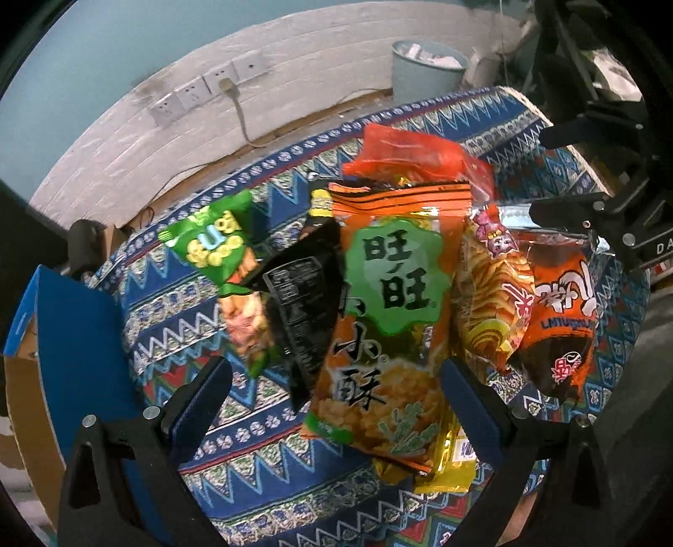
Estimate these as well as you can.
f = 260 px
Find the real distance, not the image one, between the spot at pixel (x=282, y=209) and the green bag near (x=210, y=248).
Approximately 9.1 centimetres.
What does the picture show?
A gripper is positioned around an orange and green snack bag among other packages on a patterned blue cloth.
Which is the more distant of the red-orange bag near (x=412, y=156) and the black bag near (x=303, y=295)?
It would be the red-orange bag.
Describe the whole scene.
Several colorful packaged snacks lie in a pile on a blue patterned cloth, with black gripper jaws in the foreground. A blue and brown cardboard box sits at the left, and another black robotic device is at the upper right. Behind the cloth are a white brick-textured wall with outlets and a pale bin.
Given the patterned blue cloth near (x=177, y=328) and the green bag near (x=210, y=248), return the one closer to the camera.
That would be the green bag.
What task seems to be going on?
The gripper seems to be picking up a snack bag from the pile.
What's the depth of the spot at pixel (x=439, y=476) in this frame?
The camera is 10.9 centimetres from the spot at pixel (x=439, y=476).
